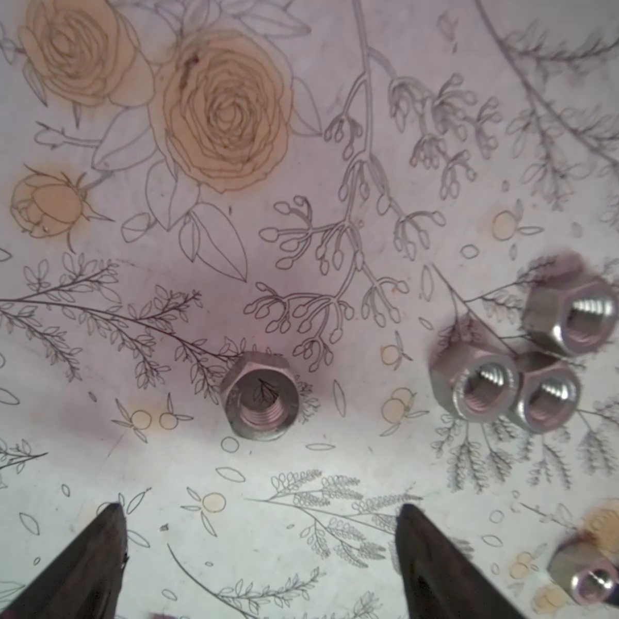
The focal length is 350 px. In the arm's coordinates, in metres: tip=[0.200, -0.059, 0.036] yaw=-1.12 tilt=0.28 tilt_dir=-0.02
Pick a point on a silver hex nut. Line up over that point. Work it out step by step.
Silver hex nut: pixel (260, 396)
Spot straight below the gripper: (247, 455)
Error right in the image ≈ 0.003 m
Error up in the image ≈ 0.025 m
Image right, in the arm's axes = (cos(yaw), sin(yaw)) = (cos(-1.12), sin(-1.12)) = (0.436, -0.900)
Image up, in the arm's axes = (-sin(yaw), cos(yaw)) = (0.900, 0.436)
Move = error right × image right + error up × image up = 0.003 × (0.436, -0.900) + 0.025 × (0.900, 0.436) = (0.024, 0.008) m
Goal = tip + move = (0.200, -0.059) + (0.024, 0.008) = (0.224, -0.051) m
Length of the move = √(0.024² + 0.008²) = 0.025 m
Lined up already (within 0.02 m)? 0.025 ≥ 0.02, so no
